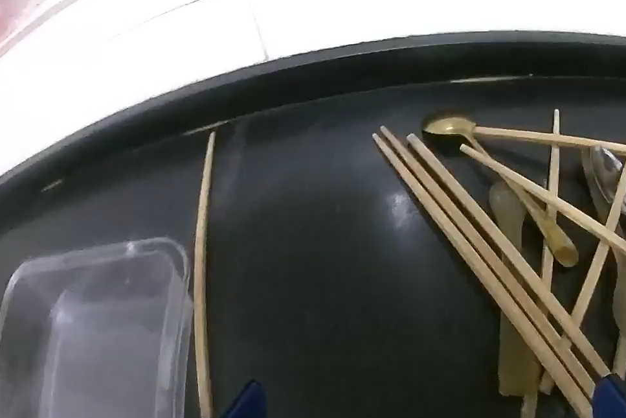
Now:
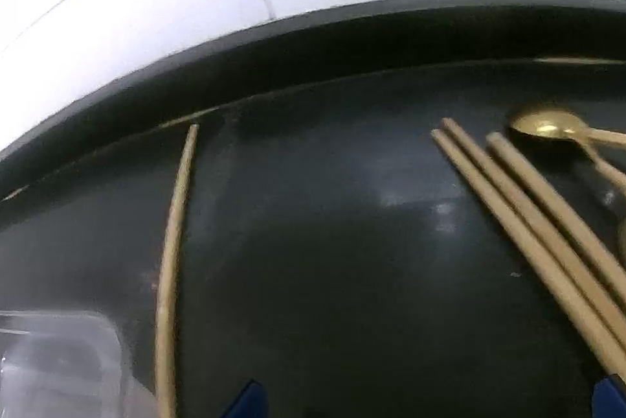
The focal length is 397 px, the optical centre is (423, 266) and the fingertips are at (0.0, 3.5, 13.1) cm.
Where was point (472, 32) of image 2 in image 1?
[410, 65]
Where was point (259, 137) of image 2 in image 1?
[260, 141]
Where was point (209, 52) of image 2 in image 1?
[222, 82]
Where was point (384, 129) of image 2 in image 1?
[349, 134]
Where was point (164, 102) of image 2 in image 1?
[186, 115]
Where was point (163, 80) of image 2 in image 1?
[188, 100]
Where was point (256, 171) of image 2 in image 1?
[258, 166]
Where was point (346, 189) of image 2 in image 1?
[324, 175]
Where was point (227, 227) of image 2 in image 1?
[239, 206]
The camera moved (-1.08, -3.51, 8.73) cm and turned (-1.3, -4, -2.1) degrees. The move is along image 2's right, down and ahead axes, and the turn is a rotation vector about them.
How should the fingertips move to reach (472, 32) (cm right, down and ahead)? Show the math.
In image 1: (410, 65)
Lens distortion: too large to triangulate
Depth by eye ≈ 18.1 cm
Right of the camera ≈ 2.6 cm
Down from the camera ≈ -12.2 cm
From the fingertips = (right, down, depth) - fingertips = (2.6, -12.2, 18.1) - (0.0, 3.5, 13.1) = (2.6, -15.7, 5.0) cm
Between the fingers? no
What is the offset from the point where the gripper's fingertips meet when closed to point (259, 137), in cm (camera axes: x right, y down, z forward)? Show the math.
In image 1: (260, 141)
Lens distortion: too large to triangulate
Depth by eye ≈ 18.9 cm
Right of the camera ≈ -8.7 cm
Down from the camera ≈ -6.8 cm
From the fingertips = (right, down, depth) - fingertips = (-8.7, -6.8, 18.9) - (0.0, 3.5, 13.1) = (-8.7, -10.3, 5.8) cm
Between the fingers? no
